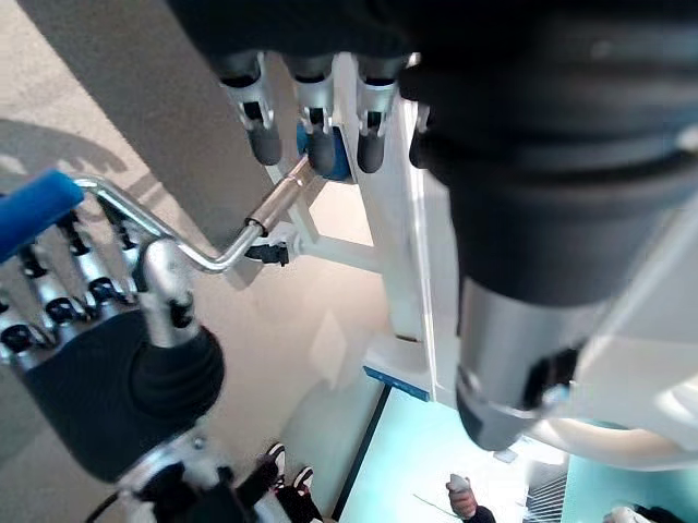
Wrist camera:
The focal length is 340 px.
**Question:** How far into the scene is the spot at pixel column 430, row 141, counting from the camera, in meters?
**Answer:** It's roughly 0.063 meters from the lens.

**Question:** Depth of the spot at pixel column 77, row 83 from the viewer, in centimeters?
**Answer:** 40.2 centimeters from the camera.

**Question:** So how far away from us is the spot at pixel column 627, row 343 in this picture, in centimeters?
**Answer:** The depth is 21.9 centimeters.

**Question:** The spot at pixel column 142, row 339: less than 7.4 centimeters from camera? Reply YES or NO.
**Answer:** NO.

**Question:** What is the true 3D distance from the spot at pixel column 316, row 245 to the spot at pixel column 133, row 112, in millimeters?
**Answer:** I'd say 336 millimeters.

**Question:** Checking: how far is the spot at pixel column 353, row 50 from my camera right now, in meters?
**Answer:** I'd estimate 0.067 meters.

